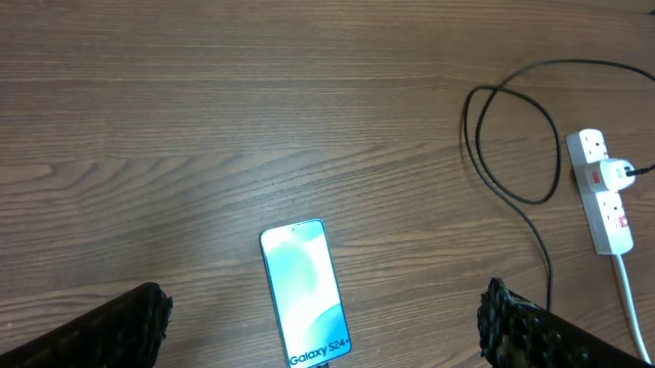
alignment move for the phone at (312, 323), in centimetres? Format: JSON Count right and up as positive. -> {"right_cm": -1.7, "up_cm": -23.1}
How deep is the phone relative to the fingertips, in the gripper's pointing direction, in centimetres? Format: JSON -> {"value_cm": 19.5}
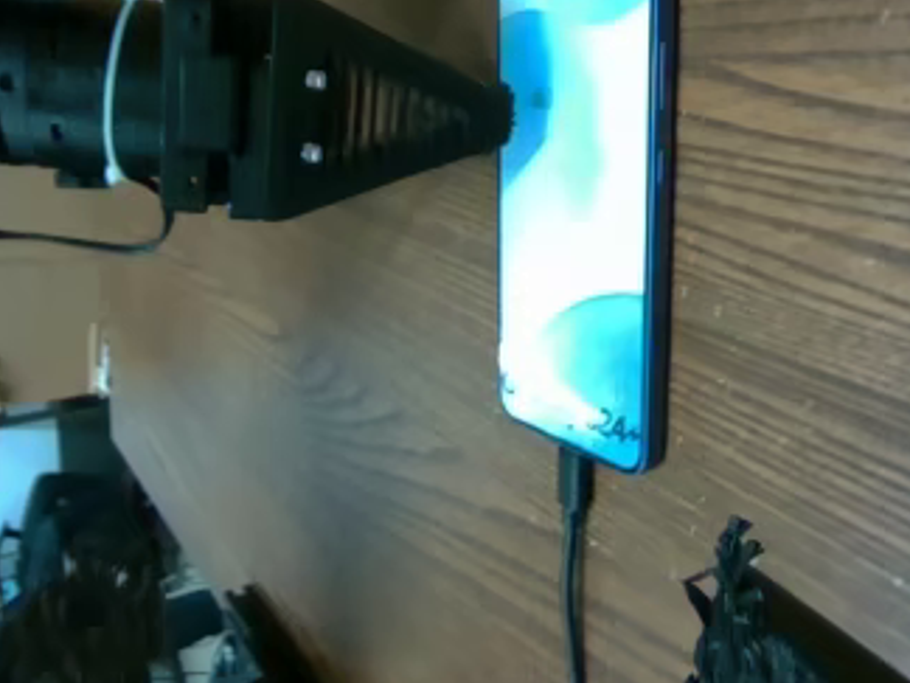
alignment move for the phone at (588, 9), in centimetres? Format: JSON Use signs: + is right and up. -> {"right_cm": 4.7, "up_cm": 3.0}
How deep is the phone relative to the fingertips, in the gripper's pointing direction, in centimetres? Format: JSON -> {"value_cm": 20.8}
